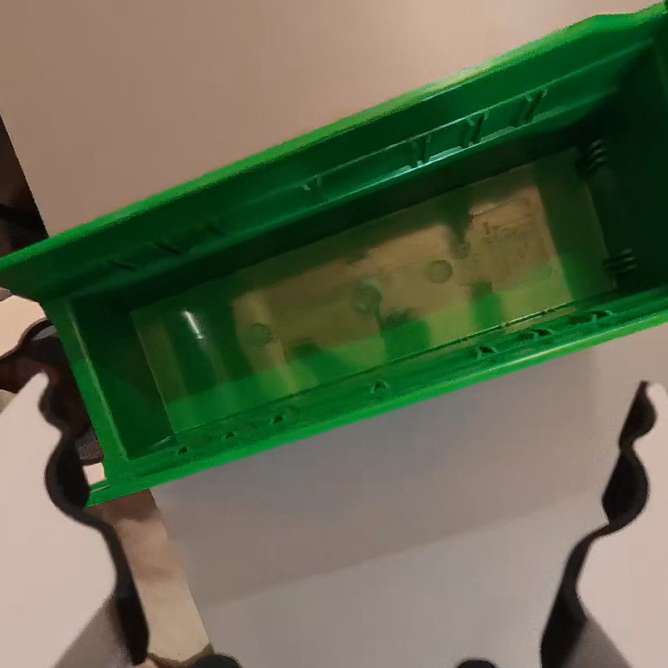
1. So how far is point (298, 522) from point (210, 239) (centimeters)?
About 21.0 centimetres, straight-line.
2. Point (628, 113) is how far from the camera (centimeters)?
Close to 22.9 centimetres.
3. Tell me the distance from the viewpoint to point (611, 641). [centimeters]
It's roughly 5.7 centimetres from the lens.
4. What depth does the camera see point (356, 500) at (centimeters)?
Point (356, 500) sits about 34.5 centimetres away.
